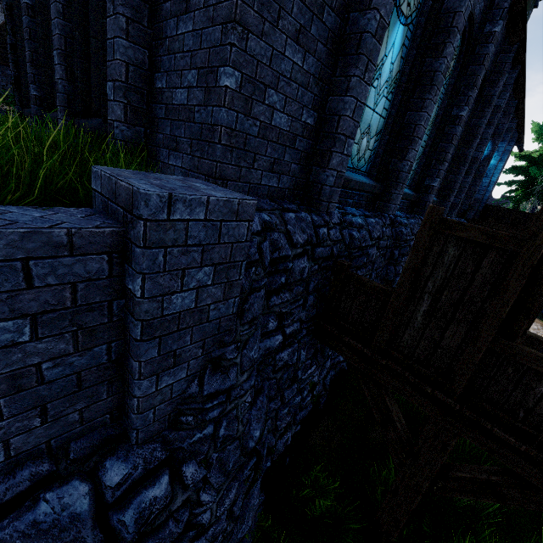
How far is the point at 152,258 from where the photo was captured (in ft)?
6.03

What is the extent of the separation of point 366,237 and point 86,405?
5.22 metres

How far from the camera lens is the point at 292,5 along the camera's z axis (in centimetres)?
306

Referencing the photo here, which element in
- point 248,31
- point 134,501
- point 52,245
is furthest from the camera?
point 248,31

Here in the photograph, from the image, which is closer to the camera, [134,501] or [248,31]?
[134,501]

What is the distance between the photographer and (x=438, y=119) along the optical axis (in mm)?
7578

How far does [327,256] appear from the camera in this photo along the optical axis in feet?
14.7

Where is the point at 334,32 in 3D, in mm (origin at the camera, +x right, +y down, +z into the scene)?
(852, -3218, 3658)

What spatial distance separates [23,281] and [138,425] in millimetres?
1533

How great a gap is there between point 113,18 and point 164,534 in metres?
5.84

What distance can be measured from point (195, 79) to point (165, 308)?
2794mm

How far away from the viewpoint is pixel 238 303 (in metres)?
2.77

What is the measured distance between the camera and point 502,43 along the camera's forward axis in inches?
357

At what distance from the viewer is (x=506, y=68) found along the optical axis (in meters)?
9.10

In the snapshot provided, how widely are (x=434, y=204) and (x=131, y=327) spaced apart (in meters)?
11.2

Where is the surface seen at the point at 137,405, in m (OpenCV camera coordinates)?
(-1.12, 1.13, 2.28)

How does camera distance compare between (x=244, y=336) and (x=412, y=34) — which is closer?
(x=244, y=336)

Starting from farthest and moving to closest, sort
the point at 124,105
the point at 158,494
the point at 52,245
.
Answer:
the point at 124,105 → the point at 158,494 → the point at 52,245

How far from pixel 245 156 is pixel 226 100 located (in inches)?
25.1

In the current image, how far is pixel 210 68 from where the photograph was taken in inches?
118

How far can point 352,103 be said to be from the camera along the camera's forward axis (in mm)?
3824

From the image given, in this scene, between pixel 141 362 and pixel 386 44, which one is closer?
pixel 141 362

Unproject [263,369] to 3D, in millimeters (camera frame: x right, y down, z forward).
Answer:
(-114, 1387, 3842)
